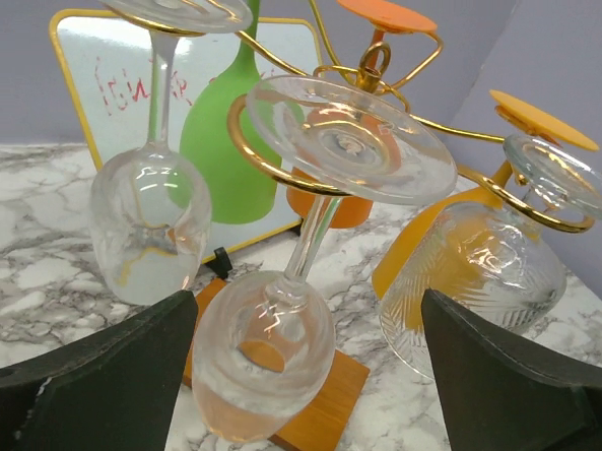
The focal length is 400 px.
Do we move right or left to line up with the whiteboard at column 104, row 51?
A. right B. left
B. left

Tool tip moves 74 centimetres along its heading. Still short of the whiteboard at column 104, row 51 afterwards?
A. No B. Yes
A. No

